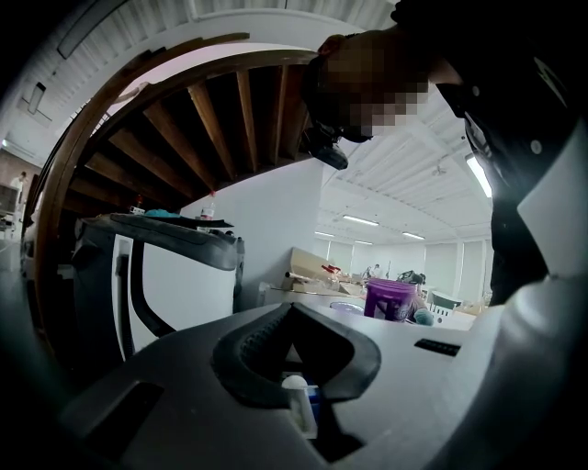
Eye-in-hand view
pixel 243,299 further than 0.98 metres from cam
Yes
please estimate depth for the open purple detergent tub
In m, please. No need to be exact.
0.3
